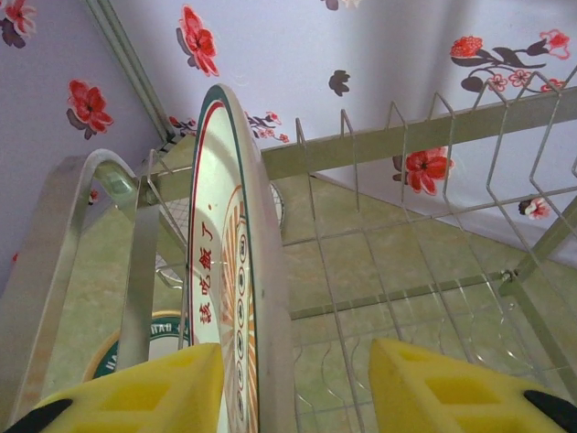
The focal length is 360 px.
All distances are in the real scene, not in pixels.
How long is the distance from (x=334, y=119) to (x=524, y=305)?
371 mm

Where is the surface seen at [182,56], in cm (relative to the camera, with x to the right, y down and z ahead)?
(-19.3, -29.2, 64.7)

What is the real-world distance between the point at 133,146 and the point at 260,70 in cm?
41.1

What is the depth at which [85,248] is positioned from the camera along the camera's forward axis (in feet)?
2.217

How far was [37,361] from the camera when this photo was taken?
0.120 meters

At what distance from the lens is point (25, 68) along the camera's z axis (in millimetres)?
596

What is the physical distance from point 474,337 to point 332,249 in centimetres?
24.1

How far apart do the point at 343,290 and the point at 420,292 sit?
0.115m

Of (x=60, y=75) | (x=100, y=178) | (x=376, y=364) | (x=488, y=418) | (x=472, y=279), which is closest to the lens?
(x=488, y=418)

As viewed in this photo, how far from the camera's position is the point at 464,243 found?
0.568 meters

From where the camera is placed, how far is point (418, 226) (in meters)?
0.599

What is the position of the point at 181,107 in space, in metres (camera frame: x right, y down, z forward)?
(-0.233, -0.237, 0.774)

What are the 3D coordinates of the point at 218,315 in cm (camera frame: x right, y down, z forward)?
(-3.9, 5.5, 19.7)

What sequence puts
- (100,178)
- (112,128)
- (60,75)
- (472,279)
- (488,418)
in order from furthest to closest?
(112,128) > (60,75) > (472,279) > (100,178) > (488,418)

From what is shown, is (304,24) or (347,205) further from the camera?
(347,205)

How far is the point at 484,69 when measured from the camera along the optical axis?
1.280 feet

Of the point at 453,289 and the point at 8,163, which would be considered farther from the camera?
the point at 8,163

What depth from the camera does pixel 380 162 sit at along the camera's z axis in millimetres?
579

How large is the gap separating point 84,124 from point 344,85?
53.0cm

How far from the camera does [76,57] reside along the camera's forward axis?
0.653 meters

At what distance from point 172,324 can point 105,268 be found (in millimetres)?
202

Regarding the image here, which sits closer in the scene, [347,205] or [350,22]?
[350,22]

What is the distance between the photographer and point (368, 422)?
1.433 feet
